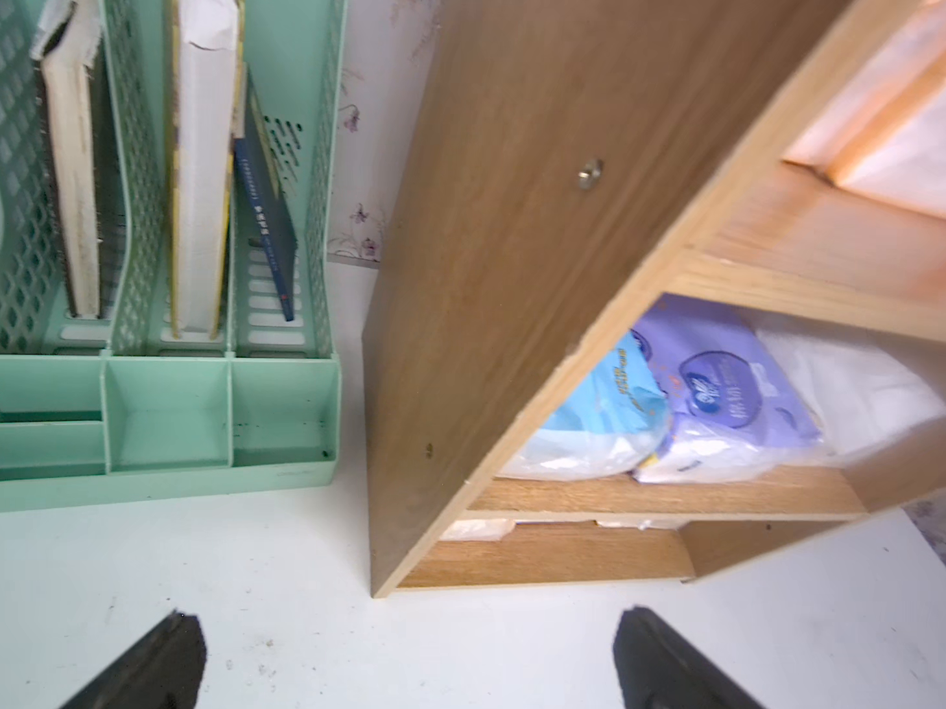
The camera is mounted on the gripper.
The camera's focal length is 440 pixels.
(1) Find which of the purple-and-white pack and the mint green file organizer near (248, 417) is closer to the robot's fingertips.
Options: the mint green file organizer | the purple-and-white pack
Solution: the purple-and-white pack
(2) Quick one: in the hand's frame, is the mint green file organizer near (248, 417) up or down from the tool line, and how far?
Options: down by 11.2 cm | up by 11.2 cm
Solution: down by 11.2 cm
